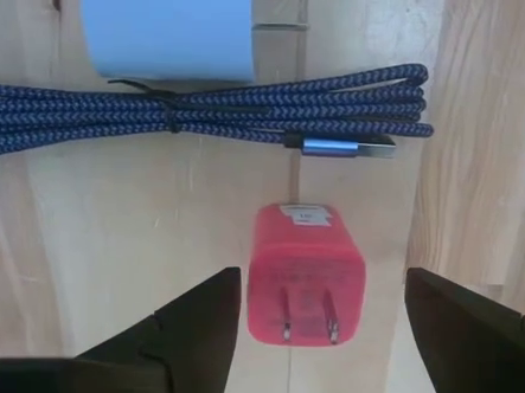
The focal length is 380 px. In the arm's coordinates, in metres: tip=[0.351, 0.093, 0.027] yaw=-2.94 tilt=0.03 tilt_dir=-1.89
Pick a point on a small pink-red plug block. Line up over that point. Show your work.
Small pink-red plug block: at (307, 278)
Where the gripper would land: (324, 280)
Error right in the picture ≈ -0.005 m
Error up in the picture ≈ 0.001 m
Picture right, in the arm's axes = (cos(yaw), sin(yaw)) = (cos(-2.94), sin(-2.94)) = (-0.980, -0.200)
Picture up, in the arm's axes = (-sin(yaw), cos(yaw)) = (0.200, -0.980)
Move = error right * picture right + error up * picture up = -0.005 * (-0.980, -0.200) + 0.001 * (0.200, -0.980) = (0.005, 0.000) m
Goal = tip + move = (0.351, 0.093) + (0.005, 0.000) = (0.356, 0.093) m
Distance to move = sqrt(0.005^2 + 0.000^2) = 0.005 m
Already lined up (within 0.02 m)? 0.005 < 0.02, so yes
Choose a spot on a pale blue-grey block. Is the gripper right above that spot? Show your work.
Pale blue-grey block: at (170, 34)
Where the gripper would land: (324, 280)
Error right in the picture ≈ -0.041 m
Error up in the picture ≈ 0.065 m
Picture right, in the arm's axes = (cos(yaw), sin(yaw)) = (cos(-2.94), sin(-2.94)) = (-0.980, -0.200)
Picture up, in the arm's axes = (-sin(yaw), cos(yaw)) = (0.200, -0.980)
Move = error right * picture right + error up * picture up = -0.041 * (-0.980, -0.200) + 0.065 * (0.200, -0.980) = (0.053, -0.056) m
Goal = tip + move = (0.351, 0.093) + (0.053, -0.056) = (0.404, 0.037) m
Distance to move = sqrt(0.053^2 + (-0.056)^2) = 0.077 m
Lined up (within 0.02 m)? 0.077 >= 0.02, so no
